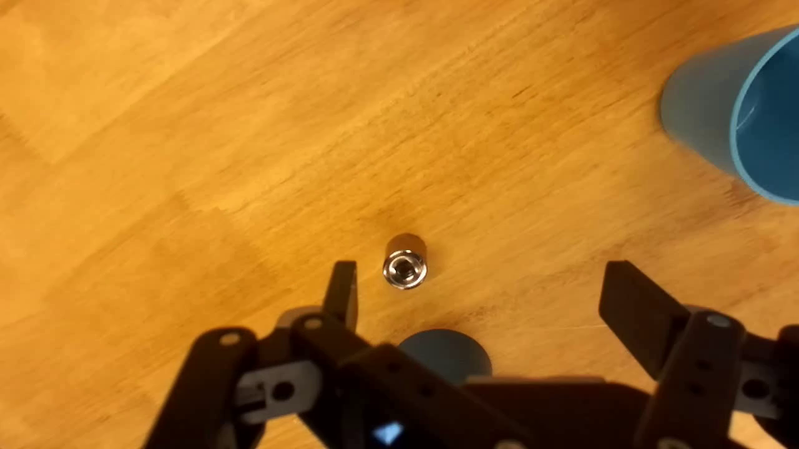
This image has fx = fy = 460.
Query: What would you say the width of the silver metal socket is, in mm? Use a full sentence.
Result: The estimated width of the silver metal socket is 24 mm.
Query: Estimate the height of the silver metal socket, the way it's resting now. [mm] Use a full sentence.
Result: The silver metal socket rises 39 mm from the table.
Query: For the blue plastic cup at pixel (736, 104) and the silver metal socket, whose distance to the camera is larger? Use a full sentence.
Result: Comparing the silver metal socket and the blue plastic cup at pixel (736, 104), the more distant object is the silver metal socket.
